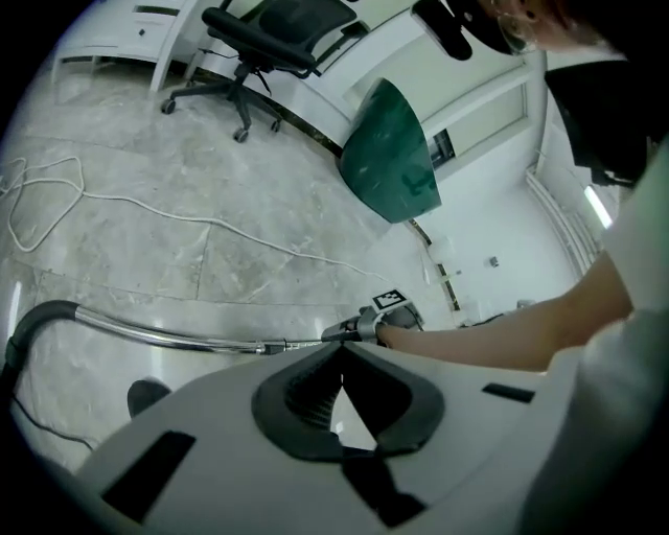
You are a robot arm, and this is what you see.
Question: between pixel column 468, row 231 and the green panel at column 387, row 145 which is further from camera
Answer: Pixel column 468, row 231

Question: Depth to pixel column 379, row 238, please. Give it in metres.
Answer: 1.105 m

Question: Distance of pixel column 366, row 218 from the lens in metres?
Answer: 1.096 m

Question: What's the camera's distance to pixel column 259, row 203 in metres?
Answer: 0.478 m

